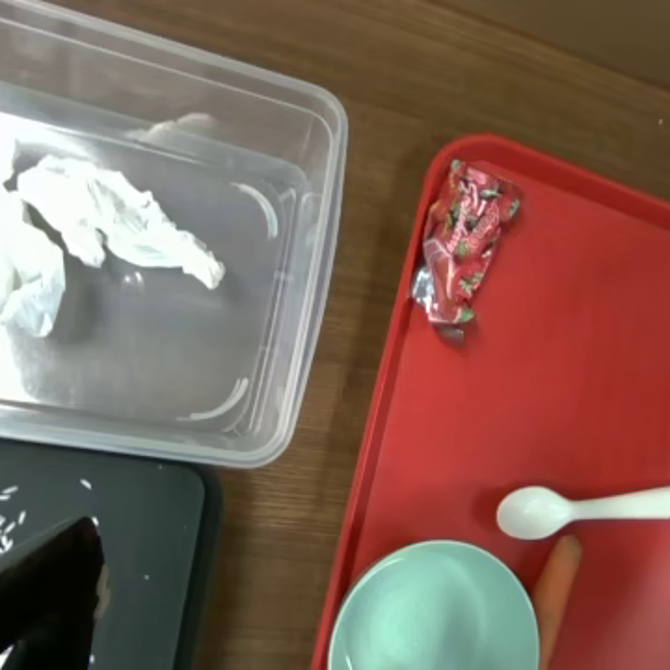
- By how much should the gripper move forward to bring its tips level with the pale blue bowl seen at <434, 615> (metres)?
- 0.176 metres
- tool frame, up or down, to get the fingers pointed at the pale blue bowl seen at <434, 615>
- down
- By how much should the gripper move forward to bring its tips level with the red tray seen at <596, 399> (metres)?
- 0.293 metres
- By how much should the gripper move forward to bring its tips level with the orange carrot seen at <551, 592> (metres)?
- 0.194 metres
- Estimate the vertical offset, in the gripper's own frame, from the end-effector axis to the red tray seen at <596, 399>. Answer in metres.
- 0.156 metres down
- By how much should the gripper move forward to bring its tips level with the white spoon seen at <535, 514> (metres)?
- 0.225 metres
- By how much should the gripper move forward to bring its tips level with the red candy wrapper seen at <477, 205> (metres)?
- 0.331 metres
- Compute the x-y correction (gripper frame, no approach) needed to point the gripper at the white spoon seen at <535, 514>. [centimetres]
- 8.6 centimetres to the right, then 19.9 centimetres down
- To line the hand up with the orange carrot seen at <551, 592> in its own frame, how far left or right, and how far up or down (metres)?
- 0.094 metres to the right, then 0.234 metres down
